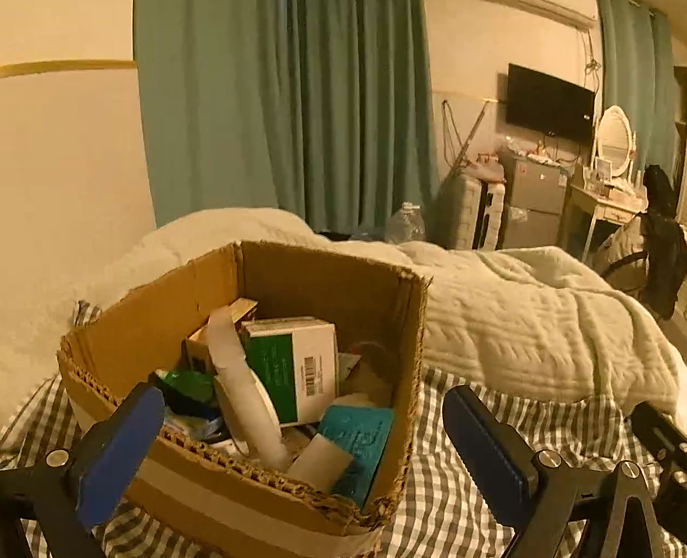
The estimated depth of the spot at pixel 217,169 from the camera is 121 centimetres.
Between the spot at pixel 417,531 and the spot at pixel 384,155, the one that lies farther from the camera is the spot at pixel 384,155.
Relative to the camera, the spot at pixel 538,151 sits at a depth of 188 centimetres.
Between the spot at pixel 520,170 and the spot at pixel 301,190, the one closer to the camera is the spot at pixel 520,170.
